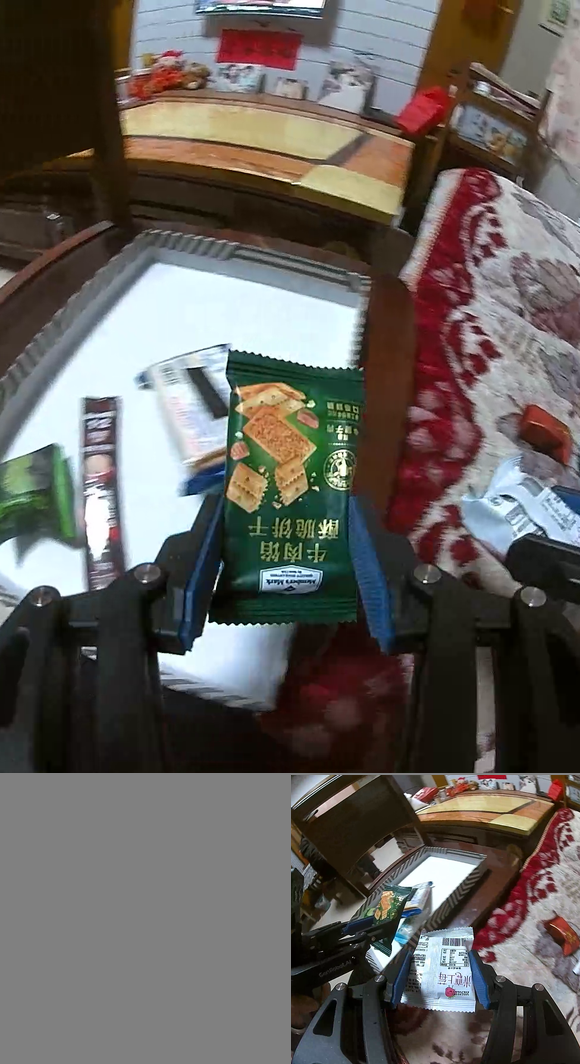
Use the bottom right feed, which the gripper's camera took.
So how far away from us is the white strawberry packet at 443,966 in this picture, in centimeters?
Approximately 10.6 cm.
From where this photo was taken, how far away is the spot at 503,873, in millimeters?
Approximately 269 mm.
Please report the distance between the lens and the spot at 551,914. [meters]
Approximately 0.189 m.
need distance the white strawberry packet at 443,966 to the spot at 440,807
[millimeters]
Approximately 1195 mm.
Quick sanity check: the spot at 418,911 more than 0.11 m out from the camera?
Yep.
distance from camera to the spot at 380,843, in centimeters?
Approximately 207.8 cm.
